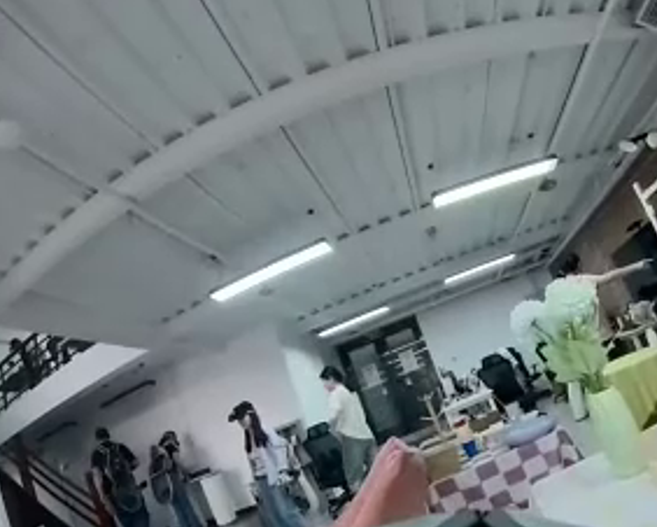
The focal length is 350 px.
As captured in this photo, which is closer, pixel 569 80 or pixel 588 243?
pixel 569 80

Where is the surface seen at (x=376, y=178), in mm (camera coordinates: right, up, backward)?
(395, 760, -3223)

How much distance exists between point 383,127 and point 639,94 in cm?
248.1

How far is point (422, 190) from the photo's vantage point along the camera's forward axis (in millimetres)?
3512

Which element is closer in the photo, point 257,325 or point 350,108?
point 350,108

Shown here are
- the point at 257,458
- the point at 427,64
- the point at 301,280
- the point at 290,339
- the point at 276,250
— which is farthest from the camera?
the point at 290,339

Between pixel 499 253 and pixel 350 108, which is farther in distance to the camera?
pixel 499 253

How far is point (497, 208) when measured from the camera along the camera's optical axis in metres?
4.071

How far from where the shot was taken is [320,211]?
3.476 meters

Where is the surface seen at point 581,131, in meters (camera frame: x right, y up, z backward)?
(2.367, 1.482, -2.918)

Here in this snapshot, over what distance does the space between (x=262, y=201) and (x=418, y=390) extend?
3188 millimetres

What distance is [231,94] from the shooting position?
2163 millimetres

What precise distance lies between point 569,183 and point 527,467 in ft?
13.337

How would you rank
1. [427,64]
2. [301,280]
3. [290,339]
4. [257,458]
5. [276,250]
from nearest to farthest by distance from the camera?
[427,64]
[257,458]
[276,250]
[301,280]
[290,339]

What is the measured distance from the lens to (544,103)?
257.0 centimetres

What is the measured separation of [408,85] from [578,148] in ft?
7.446

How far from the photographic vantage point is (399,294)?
4998mm

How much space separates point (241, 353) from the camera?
513.5cm

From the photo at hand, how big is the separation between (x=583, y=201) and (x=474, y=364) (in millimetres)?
2862

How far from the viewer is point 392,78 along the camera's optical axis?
2.027 m

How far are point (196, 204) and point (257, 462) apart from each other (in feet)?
7.426

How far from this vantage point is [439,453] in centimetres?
118.6

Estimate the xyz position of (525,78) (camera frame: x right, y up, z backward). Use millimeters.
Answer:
(1325, 1477, -2306)
